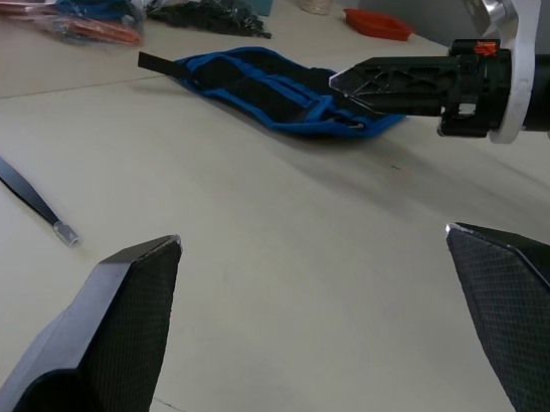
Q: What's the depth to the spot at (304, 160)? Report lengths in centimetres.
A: Approx. 28.0 cm.
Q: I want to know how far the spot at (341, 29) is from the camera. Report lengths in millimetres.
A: Approx. 651 mm.
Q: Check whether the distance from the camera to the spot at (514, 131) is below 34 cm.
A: Yes.
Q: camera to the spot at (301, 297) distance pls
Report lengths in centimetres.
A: Approx. 18.1 cm.
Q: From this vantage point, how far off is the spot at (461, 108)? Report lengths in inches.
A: Approx. 9.6 in.
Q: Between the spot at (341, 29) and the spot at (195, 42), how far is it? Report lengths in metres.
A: Approx. 0.308 m.
